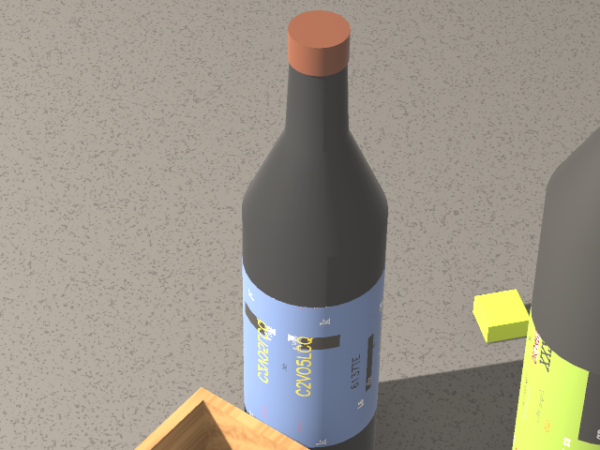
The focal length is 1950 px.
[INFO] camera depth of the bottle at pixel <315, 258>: 98 centimetres
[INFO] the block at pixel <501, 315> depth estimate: 119 centimetres
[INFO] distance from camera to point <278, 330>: 103 centimetres
